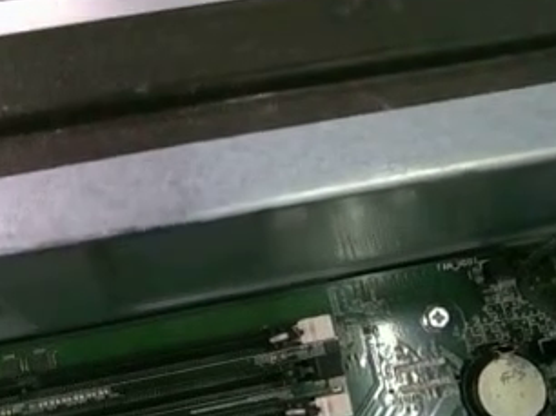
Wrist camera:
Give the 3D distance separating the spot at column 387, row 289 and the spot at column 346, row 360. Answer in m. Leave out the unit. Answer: 0.024
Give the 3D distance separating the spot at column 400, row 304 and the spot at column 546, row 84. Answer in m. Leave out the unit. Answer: 0.155
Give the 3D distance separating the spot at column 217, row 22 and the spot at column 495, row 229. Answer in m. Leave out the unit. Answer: 0.150
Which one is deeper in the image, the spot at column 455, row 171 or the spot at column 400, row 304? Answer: spot at column 400, row 304
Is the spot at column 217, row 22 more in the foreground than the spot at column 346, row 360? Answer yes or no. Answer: Yes
